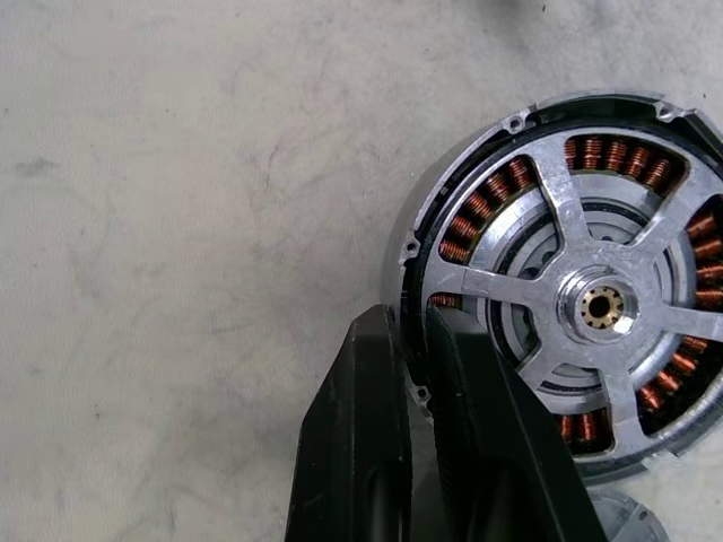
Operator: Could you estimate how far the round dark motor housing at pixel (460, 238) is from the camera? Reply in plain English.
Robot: Estimated at 0.102 m.
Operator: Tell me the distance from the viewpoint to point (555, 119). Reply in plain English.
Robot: Approximately 0.099 m.
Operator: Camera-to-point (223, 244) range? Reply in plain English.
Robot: It's 0.112 m away.
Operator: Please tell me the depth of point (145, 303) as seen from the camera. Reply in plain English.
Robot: It's roughly 0.107 m from the lens.
